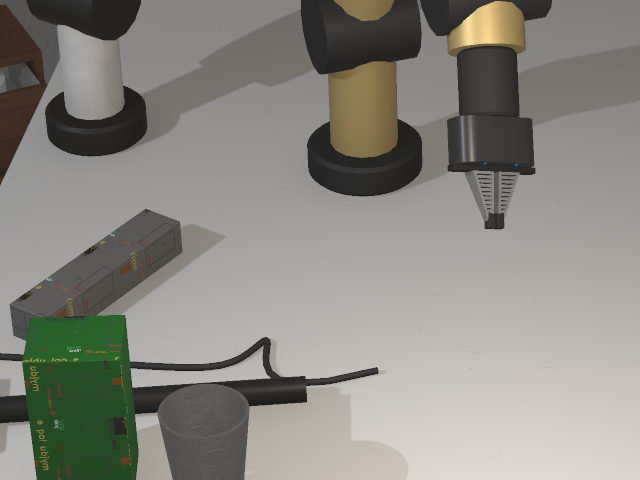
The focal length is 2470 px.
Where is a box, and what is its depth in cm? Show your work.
Location: (102, 271)
Endpoints: (80, 255), (113, 302)
Apparent size = √((113 - 80)² + (302 - 255)²) = 57 px
Actual size ≈ 5.8 cm
Distance = focal length × actual size / apparent size = 2470 × 5.8 / 57 = 251.3 cm
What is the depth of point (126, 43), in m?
2.947
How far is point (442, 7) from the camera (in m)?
2.280
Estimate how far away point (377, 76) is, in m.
2.586
